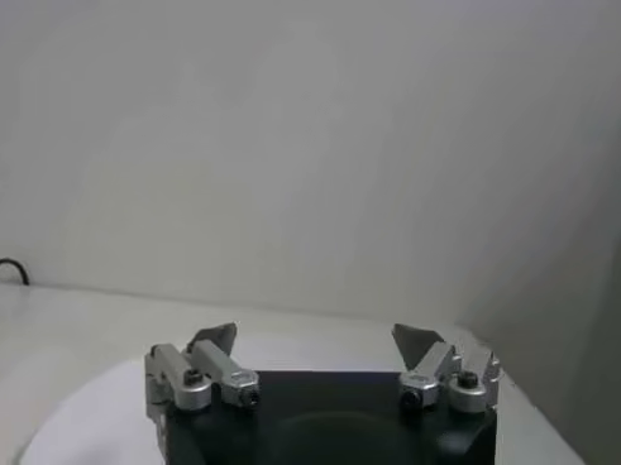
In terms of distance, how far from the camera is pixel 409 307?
62.2cm

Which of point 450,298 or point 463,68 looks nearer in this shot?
point 463,68

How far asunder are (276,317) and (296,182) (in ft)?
0.632

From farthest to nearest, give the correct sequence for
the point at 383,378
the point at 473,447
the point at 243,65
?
the point at 243,65 > the point at 383,378 > the point at 473,447

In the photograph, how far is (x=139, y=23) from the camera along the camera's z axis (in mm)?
528

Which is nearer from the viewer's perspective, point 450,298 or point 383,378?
point 383,378

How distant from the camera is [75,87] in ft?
1.790

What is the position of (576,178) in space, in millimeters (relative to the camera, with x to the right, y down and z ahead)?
(367, -74, 581)

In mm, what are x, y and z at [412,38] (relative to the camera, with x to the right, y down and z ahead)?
(130, -247, 531)

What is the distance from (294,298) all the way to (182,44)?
1.244ft

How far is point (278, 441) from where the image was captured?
4.93 inches

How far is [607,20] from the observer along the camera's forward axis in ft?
1.746

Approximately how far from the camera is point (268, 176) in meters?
0.570

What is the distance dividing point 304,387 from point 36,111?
59.0 centimetres

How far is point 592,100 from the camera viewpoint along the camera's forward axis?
55.6cm

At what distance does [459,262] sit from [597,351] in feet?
0.883

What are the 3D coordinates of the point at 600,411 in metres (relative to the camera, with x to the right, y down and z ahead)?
(0.464, 0.287, 0.672)

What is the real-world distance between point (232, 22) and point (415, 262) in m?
0.409

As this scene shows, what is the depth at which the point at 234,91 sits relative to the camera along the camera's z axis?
0.544 metres

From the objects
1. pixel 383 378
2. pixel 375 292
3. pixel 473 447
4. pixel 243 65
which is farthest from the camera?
pixel 375 292

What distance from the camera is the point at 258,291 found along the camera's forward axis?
61.0cm

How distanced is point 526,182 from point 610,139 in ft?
0.396

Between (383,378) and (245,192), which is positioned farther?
(245,192)
